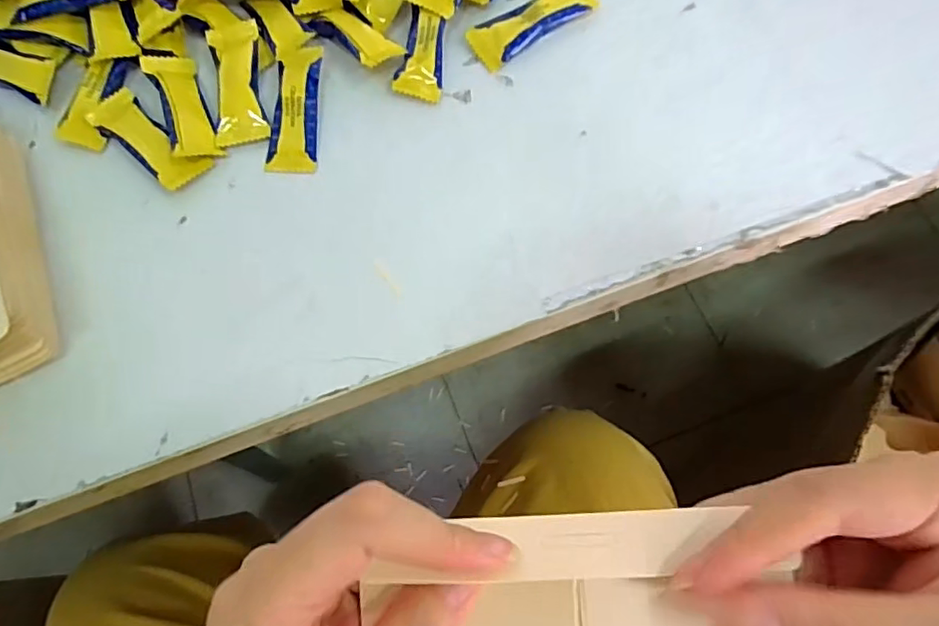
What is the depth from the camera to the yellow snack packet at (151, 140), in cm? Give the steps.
Edge pixels: (101, 102), (195, 179)
Real span across the view: about 6.1 cm
Span in pixels = sqrt((195 - 101)^2 + (179 - 102)^2) = 122 px
Focal length: about 590 px
Depth = focal length * real span / span in pixels = 590 * 6.1 / 122 = 29.5 cm
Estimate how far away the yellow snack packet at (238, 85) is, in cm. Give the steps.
Edge pixels: (229, 27), (244, 145)
Real span across the view: about 6.1 cm
Span in pixels = sqrt((244 - 229)^2 + (145 - 27)^2) = 119 px
Depth = focal length * real span / span in pixels = 590 * 6.1 / 119 = 30.2 cm
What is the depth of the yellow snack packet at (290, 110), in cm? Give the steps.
Edge pixels: (298, 48), (292, 173)
Real span across the view: about 6.3 cm
Span in pixels = sqrt((298 - 292)^2 + (173 - 48)^2) = 125 px
Depth = focal length * real span / span in pixels = 590 * 6.3 / 125 = 29.7 cm
